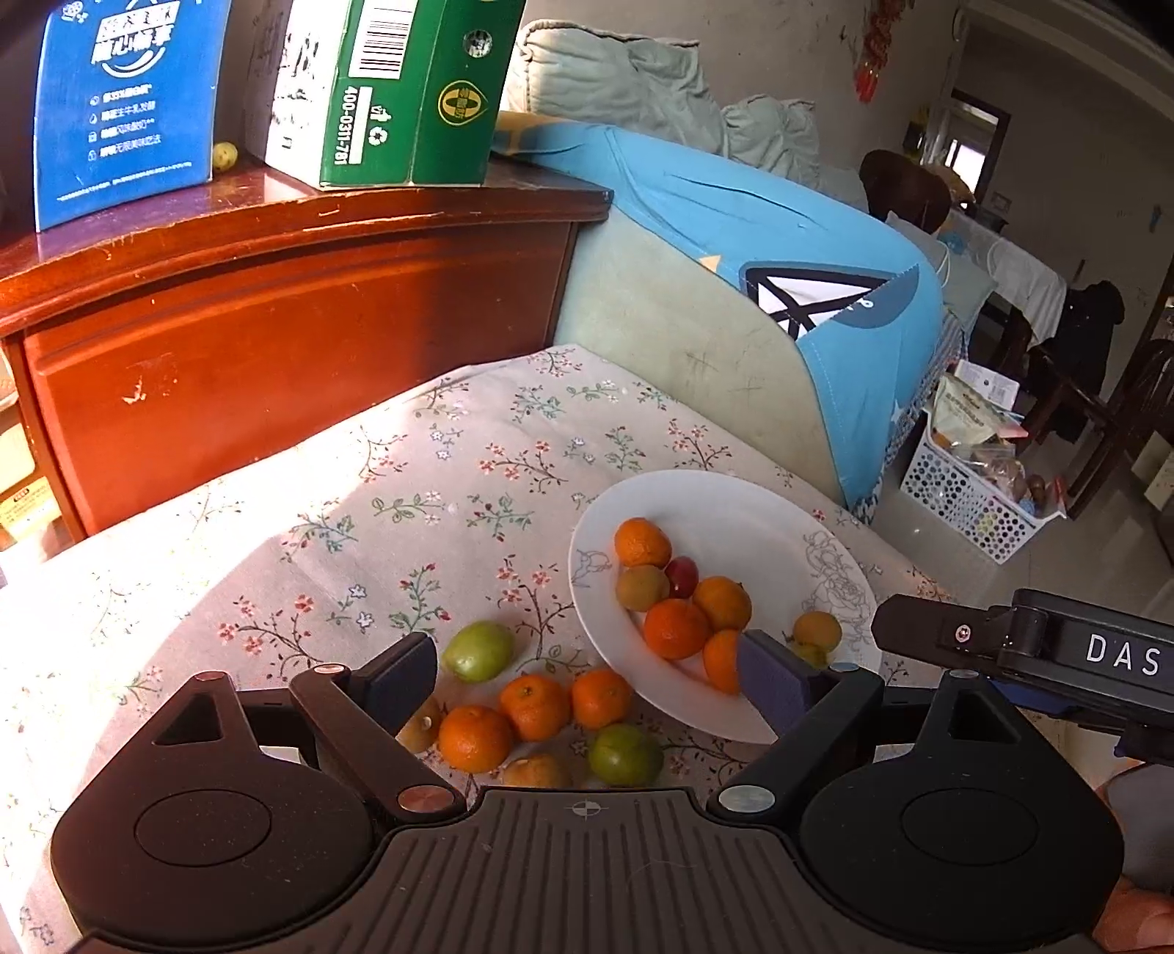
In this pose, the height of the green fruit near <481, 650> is 2.3 cm.
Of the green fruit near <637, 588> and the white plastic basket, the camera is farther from the white plastic basket.
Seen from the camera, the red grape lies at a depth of 30.2 cm.
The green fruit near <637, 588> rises 2.9 cm from the tabletop.
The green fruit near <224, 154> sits 28.0 cm from the camera.
